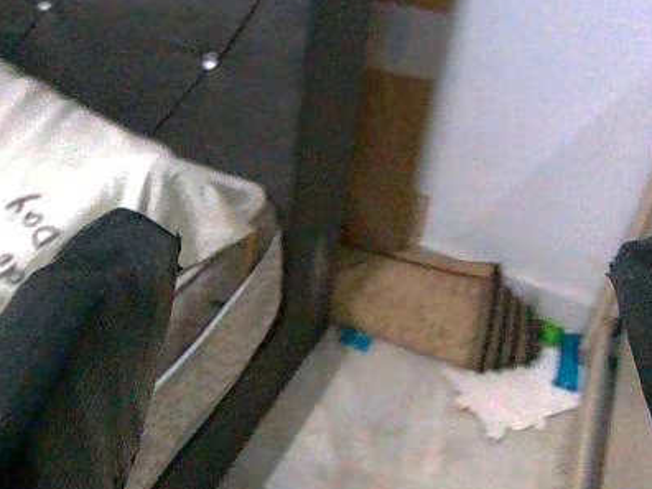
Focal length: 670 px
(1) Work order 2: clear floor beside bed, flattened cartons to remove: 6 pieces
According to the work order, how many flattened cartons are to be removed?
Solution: The work order lists 6 pieces to remove.
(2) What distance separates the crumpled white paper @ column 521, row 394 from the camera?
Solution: 1.081 m.
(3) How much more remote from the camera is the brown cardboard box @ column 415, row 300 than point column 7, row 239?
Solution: 0.569 m.
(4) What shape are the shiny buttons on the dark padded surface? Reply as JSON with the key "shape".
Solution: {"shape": "round"}
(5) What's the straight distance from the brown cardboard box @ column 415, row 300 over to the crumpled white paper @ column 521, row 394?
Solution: 0.227 m.
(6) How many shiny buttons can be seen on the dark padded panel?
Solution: Two shiny buttons can be seen on it.
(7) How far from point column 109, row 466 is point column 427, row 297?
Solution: 1.089 m.
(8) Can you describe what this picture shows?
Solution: A blurry view of a dark padded panel beside white fabric with writing on it, with a brown box-like object, torn white paper and small blue and green items on a pale floor near a white wall.
